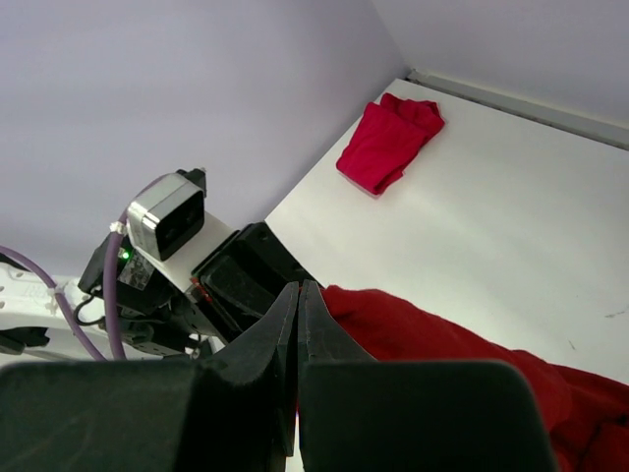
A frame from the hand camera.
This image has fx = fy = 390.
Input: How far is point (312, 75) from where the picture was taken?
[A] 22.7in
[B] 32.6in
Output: B
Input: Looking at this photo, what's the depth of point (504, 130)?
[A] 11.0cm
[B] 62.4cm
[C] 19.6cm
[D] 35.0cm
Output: B
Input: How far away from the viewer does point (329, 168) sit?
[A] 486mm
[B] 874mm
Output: B
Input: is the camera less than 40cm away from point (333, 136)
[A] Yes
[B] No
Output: B
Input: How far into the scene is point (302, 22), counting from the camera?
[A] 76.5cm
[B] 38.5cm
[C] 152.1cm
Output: A
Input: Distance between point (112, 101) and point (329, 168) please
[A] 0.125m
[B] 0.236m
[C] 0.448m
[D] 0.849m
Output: C
